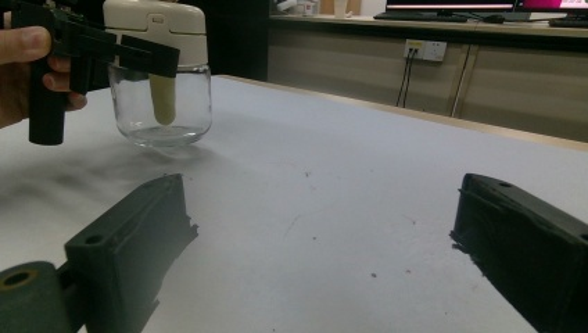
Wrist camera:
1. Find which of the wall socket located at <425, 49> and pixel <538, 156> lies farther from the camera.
It would be the wall socket located at <425, 49>.
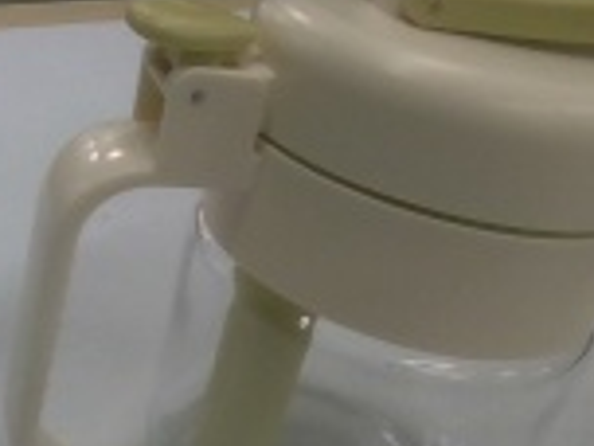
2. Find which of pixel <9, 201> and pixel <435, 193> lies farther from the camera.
It would be pixel <9, 201>.
